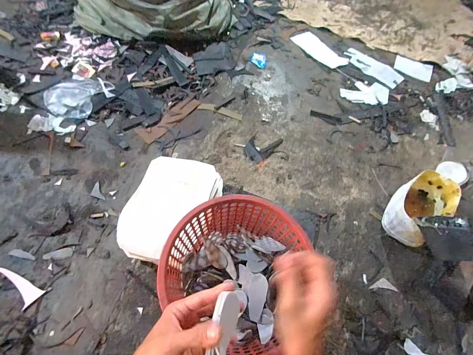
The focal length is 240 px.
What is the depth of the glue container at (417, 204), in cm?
69.0
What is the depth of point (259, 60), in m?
1.062
